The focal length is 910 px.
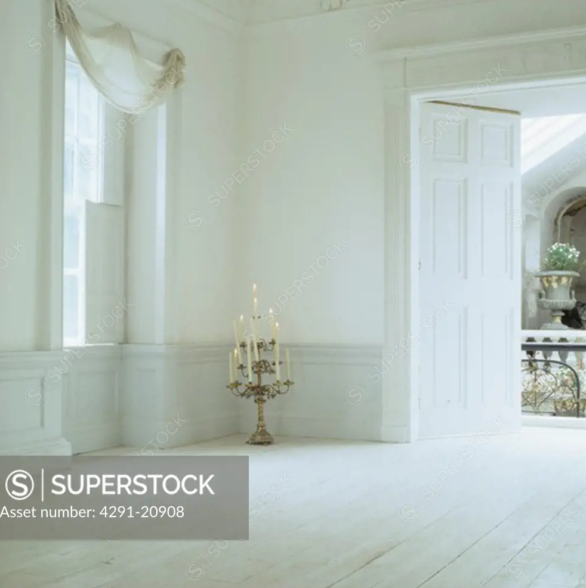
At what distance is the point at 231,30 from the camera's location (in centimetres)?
700

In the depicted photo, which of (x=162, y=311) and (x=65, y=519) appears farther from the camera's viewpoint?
(x=162, y=311)

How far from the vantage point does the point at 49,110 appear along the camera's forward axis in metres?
5.21

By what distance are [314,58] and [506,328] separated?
8.35 ft

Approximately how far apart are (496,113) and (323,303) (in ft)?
6.68

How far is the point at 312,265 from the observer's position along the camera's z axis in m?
6.81

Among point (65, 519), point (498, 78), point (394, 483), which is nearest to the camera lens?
point (65, 519)

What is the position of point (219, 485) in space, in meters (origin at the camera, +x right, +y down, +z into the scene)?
(-0.38, 0.99, 4.70)

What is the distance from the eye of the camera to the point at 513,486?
4.78m

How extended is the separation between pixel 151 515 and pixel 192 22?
12.8 ft

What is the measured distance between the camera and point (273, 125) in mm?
6989

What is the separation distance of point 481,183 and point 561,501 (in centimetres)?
322

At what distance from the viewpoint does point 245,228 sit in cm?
707

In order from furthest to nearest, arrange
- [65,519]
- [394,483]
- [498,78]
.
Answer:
[498,78], [394,483], [65,519]

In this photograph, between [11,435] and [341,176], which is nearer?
[11,435]

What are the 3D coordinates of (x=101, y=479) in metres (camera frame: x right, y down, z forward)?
(-1.02, 0.99, 4.85)

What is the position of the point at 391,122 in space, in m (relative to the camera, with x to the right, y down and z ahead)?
(0.71, -1.24, 6.58)

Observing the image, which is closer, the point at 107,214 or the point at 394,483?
the point at 394,483

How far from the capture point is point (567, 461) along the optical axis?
568 cm

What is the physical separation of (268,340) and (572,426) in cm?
262

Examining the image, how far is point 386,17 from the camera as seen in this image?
662 cm

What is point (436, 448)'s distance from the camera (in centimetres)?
616

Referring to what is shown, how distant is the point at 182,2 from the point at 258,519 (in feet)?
13.0
